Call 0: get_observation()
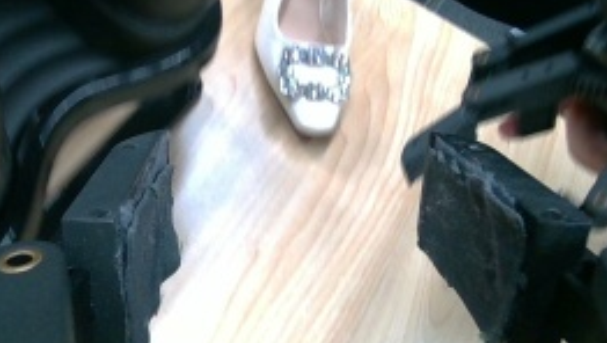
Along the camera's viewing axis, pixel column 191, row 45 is 27 cm out.
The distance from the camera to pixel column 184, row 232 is 33 cm.
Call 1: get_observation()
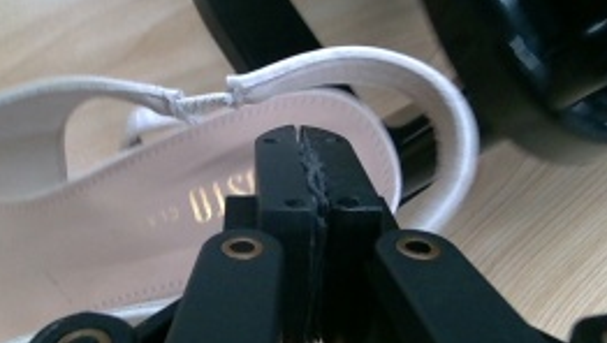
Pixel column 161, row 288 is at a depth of 17 cm.
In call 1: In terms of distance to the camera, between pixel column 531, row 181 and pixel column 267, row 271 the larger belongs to pixel column 531, row 181.
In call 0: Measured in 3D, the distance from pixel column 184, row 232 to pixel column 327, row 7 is 24 cm.
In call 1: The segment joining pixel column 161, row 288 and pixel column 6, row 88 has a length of 9 cm.
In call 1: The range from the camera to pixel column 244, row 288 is 6 cm.
